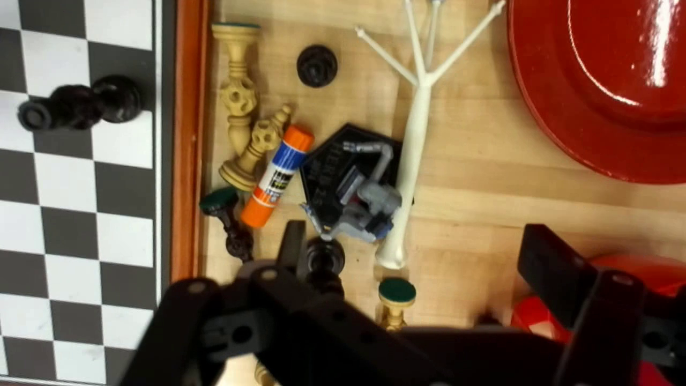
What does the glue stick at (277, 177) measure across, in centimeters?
about 1.8 cm
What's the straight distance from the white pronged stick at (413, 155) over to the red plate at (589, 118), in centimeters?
about 12.9 cm
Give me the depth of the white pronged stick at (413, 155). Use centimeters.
about 26.2 cm
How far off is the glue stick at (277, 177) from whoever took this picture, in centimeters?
about 27.6 cm
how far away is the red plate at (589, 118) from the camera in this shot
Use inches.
about 10.8 in
